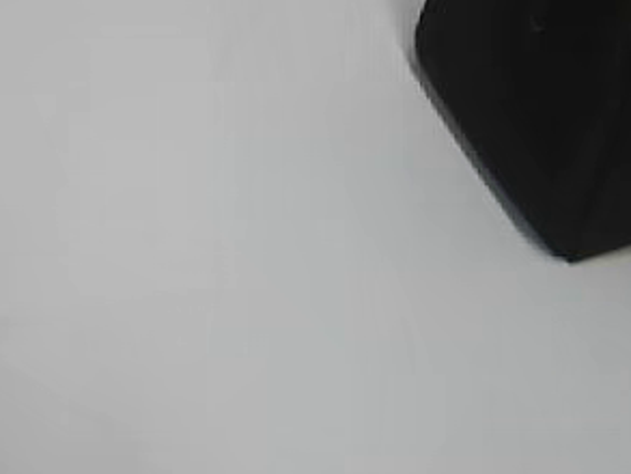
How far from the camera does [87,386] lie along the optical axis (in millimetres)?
384

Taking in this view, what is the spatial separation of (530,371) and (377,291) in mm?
69

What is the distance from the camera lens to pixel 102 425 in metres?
0.37

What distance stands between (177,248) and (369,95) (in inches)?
5.17

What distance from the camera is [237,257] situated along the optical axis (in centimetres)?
43.2

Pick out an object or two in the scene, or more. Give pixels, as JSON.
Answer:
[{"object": "bag", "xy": [627, 24]}]

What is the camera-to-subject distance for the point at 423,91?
512 mm

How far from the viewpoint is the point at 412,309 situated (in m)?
0.42

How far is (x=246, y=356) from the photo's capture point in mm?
401

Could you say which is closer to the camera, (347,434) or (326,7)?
(347,434)

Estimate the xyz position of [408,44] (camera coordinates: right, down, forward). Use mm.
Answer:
(46, -96, 533)

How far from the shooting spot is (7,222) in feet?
1.41

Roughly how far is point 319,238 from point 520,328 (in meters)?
0.09

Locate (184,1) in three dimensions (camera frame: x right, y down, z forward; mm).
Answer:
(-65, -117, 535)

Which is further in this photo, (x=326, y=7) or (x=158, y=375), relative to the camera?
(x=326, y=7)

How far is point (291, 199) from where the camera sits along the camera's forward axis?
457 millimetres

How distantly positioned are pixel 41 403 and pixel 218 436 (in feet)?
0.21
